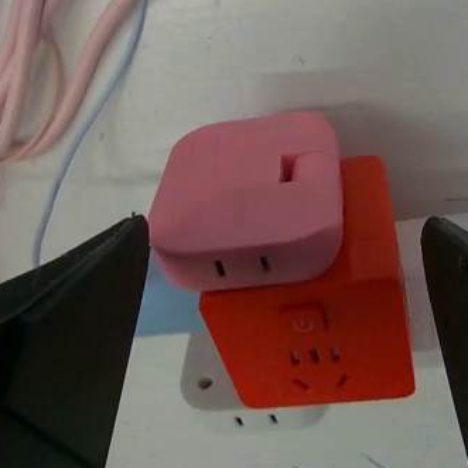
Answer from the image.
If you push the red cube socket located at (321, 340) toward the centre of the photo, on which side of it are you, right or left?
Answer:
right
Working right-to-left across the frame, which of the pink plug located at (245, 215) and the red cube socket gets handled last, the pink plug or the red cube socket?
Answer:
the pink plug
